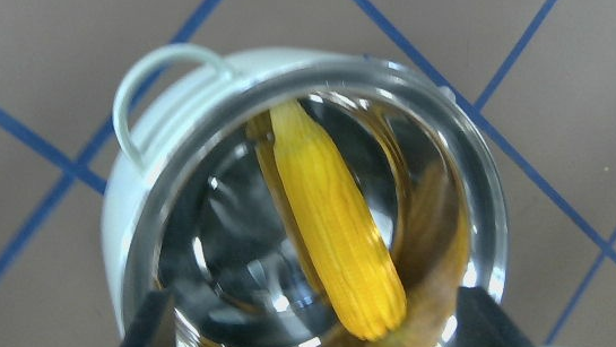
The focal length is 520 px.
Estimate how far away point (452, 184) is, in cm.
33.7
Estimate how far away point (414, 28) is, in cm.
43.7
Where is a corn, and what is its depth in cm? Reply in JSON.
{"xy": [349, 254], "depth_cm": 33.7}
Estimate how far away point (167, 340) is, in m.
0.137
